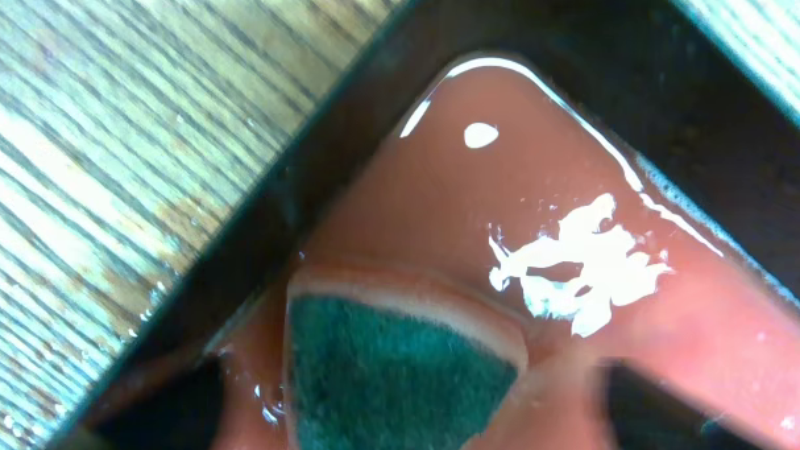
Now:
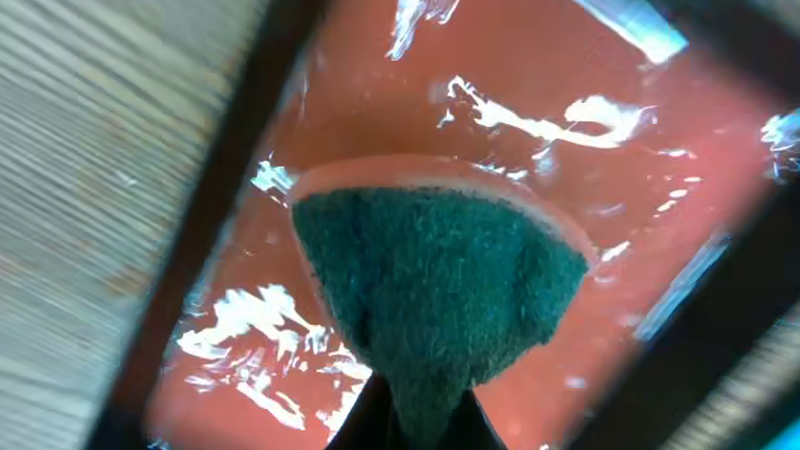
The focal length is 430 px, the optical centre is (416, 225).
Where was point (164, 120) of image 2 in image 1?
[50, 275]
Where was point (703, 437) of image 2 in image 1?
out of view
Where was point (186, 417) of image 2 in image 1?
out of view
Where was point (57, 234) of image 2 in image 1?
out of view
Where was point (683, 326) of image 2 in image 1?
out of view
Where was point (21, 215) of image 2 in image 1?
out of view
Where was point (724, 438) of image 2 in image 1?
out of view
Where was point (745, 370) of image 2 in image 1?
out of view
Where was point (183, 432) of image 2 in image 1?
out of view
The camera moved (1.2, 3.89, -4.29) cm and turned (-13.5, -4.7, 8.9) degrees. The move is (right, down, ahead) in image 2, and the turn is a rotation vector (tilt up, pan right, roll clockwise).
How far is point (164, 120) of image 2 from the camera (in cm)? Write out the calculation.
In image 1: (50, 275)
Lens distortion: small
With the camera's turn undone = (50, 275) rotated by (13.5, 4.7, -8.9) degrees = (115, 223)
Parallax in y = 223 - 120 = 103 px
Pixels from centre = 223 - 225 = -2 px
Depth = (focal length · move down - pixels from centre · move ahead) / parallax = (430 · 3.89 - (-2) · (-4.29)) / 103 = (1672.7 - 8.58) / 103 = 1664.12 / 103 = 16.2 cm
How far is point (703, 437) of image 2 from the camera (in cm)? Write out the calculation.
In image 1: out of view, so can't triangulate
Depth by eye ≈ 20.3 cm
